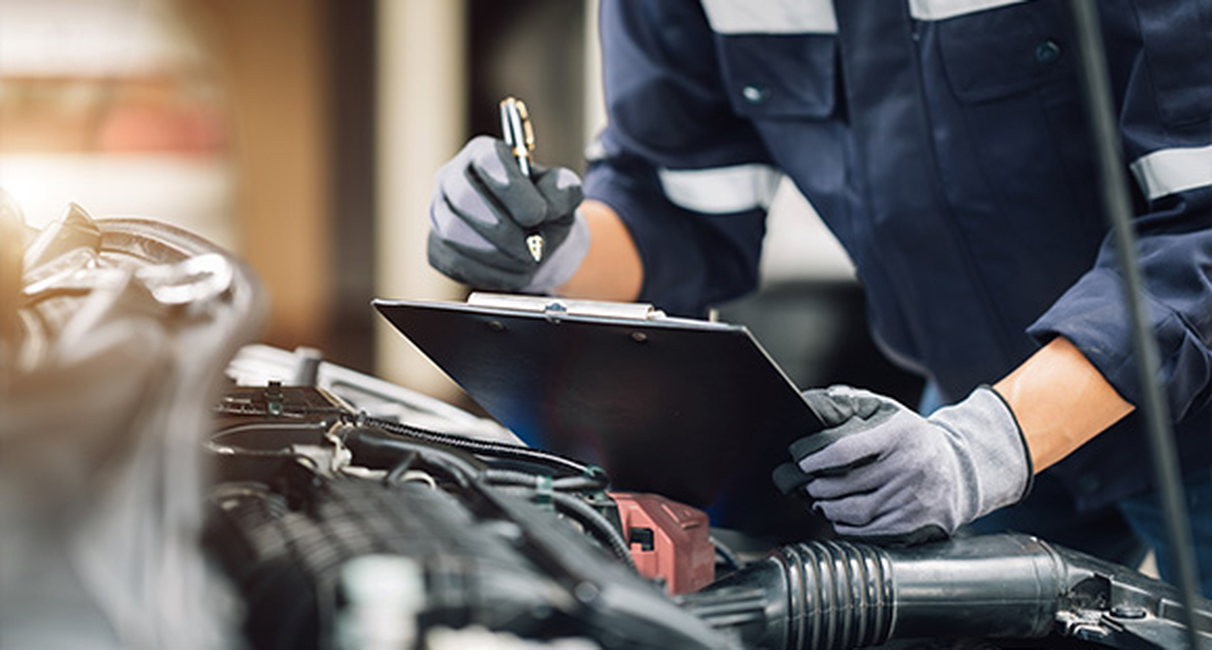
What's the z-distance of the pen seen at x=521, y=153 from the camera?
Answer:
Approx. 129.9 cm.
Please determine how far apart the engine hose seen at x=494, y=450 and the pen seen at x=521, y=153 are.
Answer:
Approx. 28.3 cm.
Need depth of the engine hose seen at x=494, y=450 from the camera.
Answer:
Approx. 109.5 cm.
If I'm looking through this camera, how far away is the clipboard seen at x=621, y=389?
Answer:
Approx. 105.4 cm.
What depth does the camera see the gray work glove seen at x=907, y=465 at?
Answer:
Approx. 108.8 cm.
